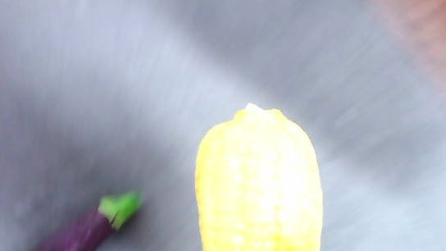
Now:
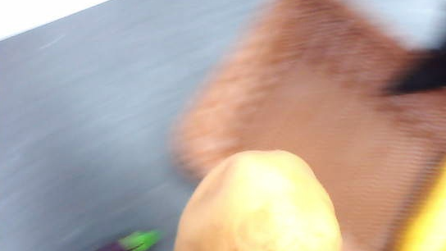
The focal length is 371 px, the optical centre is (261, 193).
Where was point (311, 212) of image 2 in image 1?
moved
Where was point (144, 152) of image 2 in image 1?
[100, 75]
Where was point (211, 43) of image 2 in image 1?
out of view
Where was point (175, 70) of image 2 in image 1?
out of view
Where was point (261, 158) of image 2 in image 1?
moved
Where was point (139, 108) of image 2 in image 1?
[83, 8]
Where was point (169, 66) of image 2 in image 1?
out of view
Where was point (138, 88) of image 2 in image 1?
out of view
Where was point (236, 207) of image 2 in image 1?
moved
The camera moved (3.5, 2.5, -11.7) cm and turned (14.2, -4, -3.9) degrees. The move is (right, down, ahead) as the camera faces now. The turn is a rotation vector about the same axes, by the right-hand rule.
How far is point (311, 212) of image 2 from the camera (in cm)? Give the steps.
Match in image 1: it moved, so can't triangulate
Depth ≈ 9.8 cm
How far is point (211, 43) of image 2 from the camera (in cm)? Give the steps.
Match in image 1: out of view, so can't triangulate
Depth ≈ 62.7 cm
